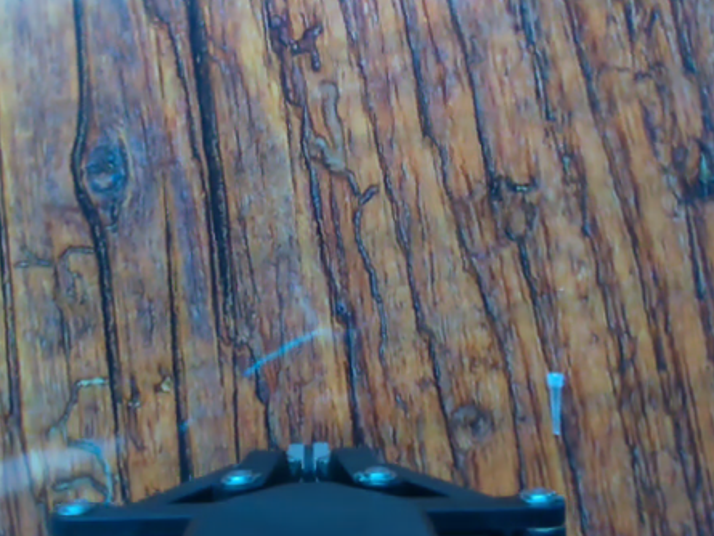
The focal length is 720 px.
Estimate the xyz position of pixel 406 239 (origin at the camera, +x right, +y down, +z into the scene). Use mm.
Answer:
(21, -12, 301)

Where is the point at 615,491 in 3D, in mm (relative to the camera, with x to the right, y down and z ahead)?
(102, 89, 295)

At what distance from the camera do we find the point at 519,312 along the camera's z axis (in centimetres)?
29.8

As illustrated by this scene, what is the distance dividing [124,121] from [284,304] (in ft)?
0.346

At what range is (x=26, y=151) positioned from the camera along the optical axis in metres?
0.311

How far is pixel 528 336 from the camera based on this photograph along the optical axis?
0.298 meters

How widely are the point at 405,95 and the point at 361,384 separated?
0.398ft

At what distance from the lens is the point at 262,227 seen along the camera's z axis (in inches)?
11.98

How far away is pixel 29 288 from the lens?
31.0cm

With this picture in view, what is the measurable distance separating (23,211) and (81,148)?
0.037m

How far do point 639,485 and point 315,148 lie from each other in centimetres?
18.8

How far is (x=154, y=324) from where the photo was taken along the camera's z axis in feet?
1.007

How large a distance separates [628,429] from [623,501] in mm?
29

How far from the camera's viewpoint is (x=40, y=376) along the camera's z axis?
0.310 m

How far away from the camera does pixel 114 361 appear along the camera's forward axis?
308 mm

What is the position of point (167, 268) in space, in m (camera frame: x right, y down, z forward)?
(-0.081, 0.000, 0.307)

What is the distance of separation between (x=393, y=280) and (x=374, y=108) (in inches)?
2.84

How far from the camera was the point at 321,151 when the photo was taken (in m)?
0.303
